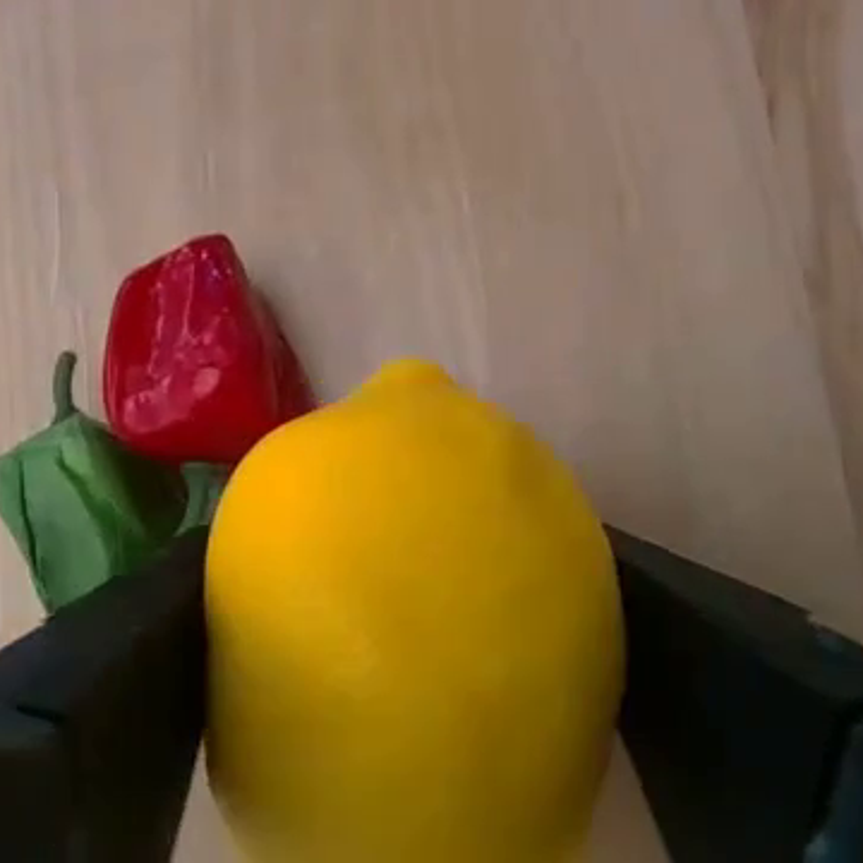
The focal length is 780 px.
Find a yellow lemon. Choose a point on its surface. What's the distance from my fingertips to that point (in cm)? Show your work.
Where the fingertips would meet: pixel (402, 575), depth ~ 11.0 cm
Yellow lemon: pixel (413, 610), depth ~ 7.2 cm
Forward = object depth - fingertip depth = 7.2 - 11.0 = -3.8 cm
Right of the fingertips ~ -0.2 cm
Down from the fingertips ~ -0.3 cm
Distance = sqrt(forward**2 + right**2 + down**2) = sqrt((-3.8)**2 + (-0.2)**2 + (-0.3)**2) = 3.8 cm
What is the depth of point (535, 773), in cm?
7.3
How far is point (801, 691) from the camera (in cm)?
6.1
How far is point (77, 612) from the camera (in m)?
0.078
